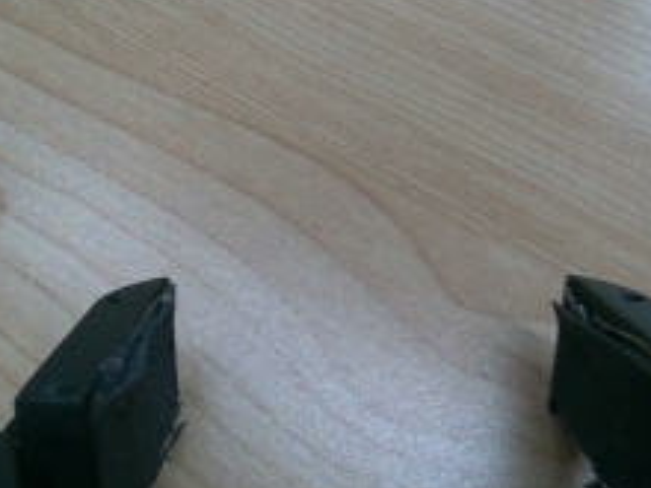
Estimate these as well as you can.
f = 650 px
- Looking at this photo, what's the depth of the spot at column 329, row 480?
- 101 mm
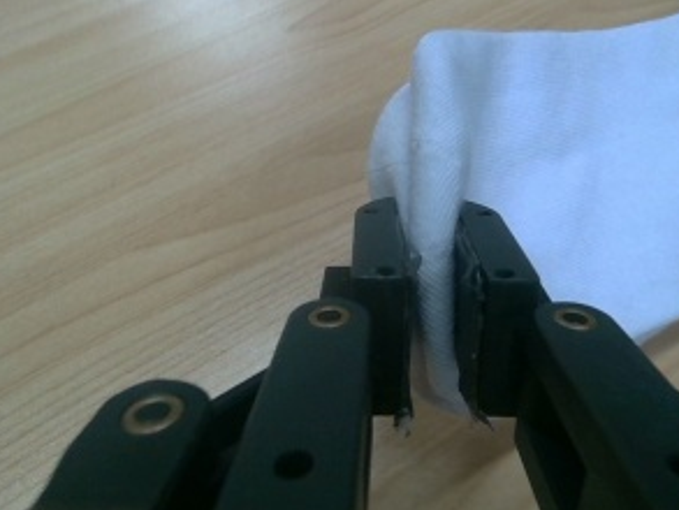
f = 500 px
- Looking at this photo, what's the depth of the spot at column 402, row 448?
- 125 mm
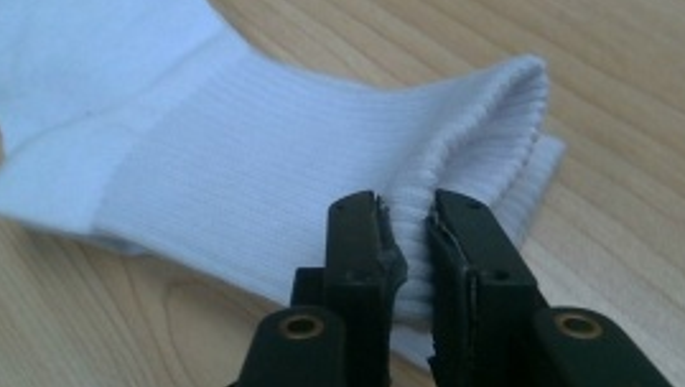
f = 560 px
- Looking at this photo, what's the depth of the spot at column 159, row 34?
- 197 mm
